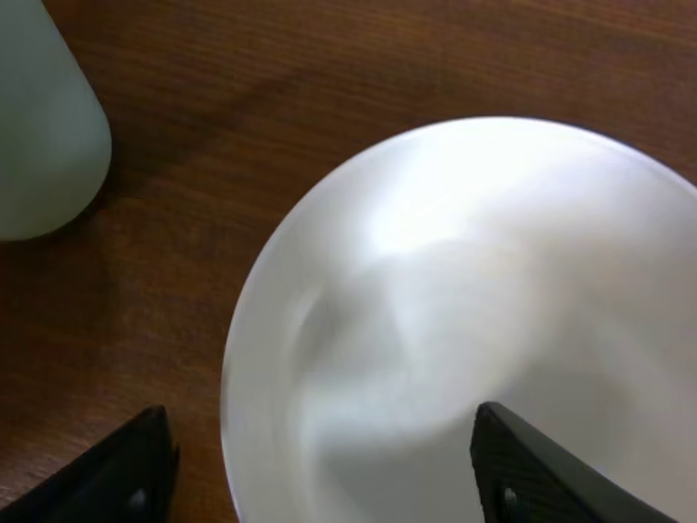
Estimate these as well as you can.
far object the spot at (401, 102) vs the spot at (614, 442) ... The spot at (401, 102)
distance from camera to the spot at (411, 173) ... 11.5 cm
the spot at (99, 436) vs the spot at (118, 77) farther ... The spot at (118, 77)
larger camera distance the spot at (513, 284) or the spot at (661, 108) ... The spot at (661, 108)
